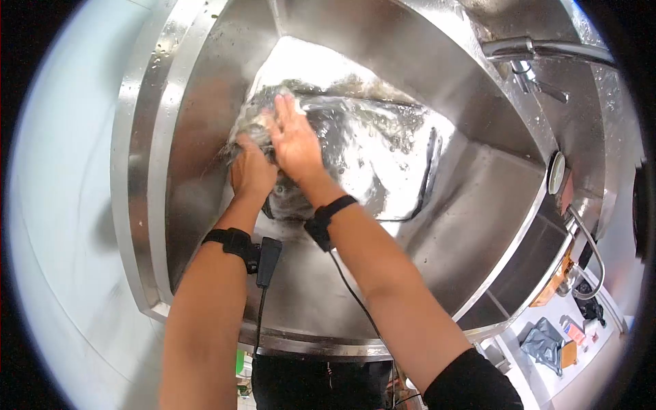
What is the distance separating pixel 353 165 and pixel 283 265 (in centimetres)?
28.3

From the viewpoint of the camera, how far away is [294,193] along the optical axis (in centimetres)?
46.7

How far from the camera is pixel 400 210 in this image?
0.513m

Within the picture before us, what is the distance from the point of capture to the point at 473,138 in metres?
0.426

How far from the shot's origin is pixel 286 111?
0.358 meters

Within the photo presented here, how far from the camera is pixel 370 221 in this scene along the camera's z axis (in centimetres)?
30.5

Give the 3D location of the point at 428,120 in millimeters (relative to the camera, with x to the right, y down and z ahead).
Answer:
(227, -209, 410)

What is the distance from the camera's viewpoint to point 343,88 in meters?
0.362

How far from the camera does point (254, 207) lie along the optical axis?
0.301m

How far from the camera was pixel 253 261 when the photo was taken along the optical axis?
0.257 meters

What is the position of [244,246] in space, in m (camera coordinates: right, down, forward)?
(-0.111, 0.045, 0.255)

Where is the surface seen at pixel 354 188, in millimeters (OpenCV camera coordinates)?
(55, -52, 469)

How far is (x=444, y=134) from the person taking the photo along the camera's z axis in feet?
1.380

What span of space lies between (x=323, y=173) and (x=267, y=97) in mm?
183

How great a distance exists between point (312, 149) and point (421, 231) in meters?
0.377
